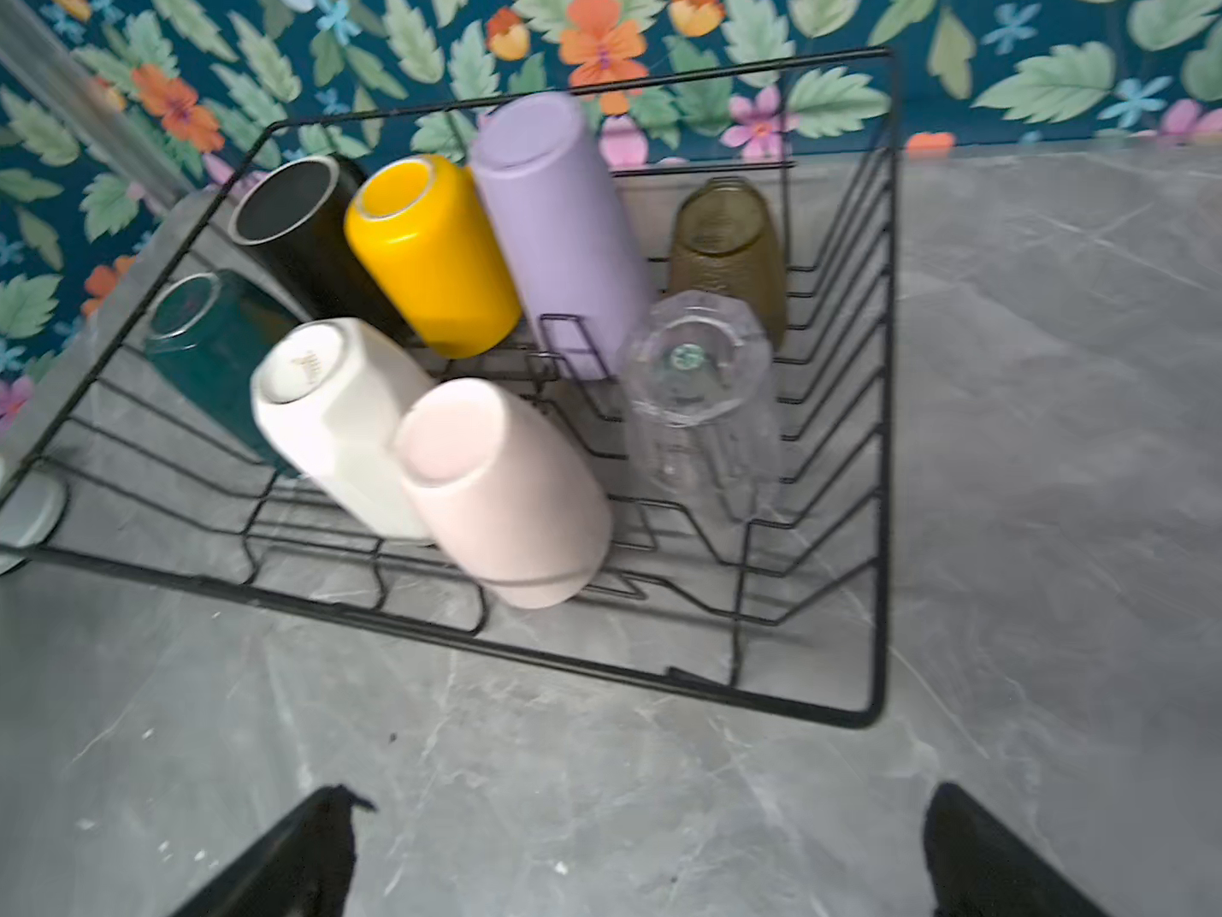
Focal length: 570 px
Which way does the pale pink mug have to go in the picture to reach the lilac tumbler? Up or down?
Up
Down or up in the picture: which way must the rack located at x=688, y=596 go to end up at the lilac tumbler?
Up
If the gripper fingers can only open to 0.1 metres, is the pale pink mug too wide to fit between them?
No
